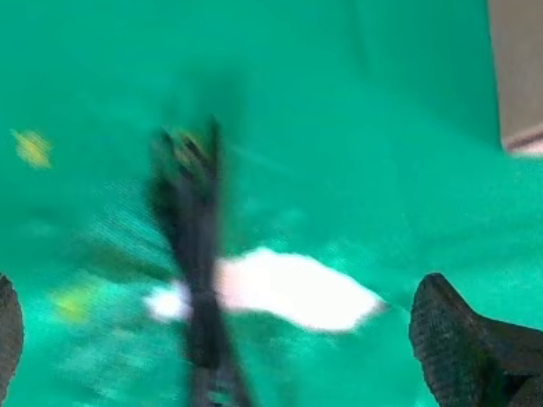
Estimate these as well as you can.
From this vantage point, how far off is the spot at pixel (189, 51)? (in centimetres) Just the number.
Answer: 27.2
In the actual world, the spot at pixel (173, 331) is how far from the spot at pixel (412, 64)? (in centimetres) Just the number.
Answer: 17.0
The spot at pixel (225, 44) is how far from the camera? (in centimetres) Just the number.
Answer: 27.8
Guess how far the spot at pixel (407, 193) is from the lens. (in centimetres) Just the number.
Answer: 29.2
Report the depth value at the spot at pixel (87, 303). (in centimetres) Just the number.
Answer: 23.5
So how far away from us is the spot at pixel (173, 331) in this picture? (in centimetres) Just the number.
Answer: 24.4
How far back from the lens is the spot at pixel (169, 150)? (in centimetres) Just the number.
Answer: 26.0
